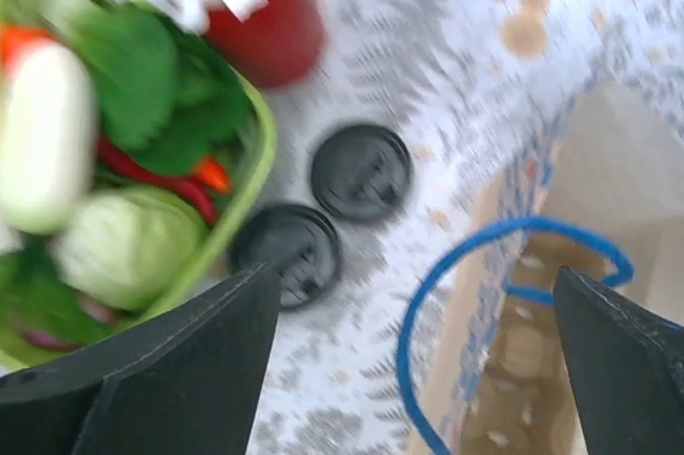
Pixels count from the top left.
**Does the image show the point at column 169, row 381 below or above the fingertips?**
Below.

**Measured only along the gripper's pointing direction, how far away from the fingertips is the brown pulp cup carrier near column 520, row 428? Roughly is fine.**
8 cm.

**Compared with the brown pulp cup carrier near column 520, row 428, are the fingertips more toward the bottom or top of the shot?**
Top.

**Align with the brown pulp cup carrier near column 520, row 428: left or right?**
Right.

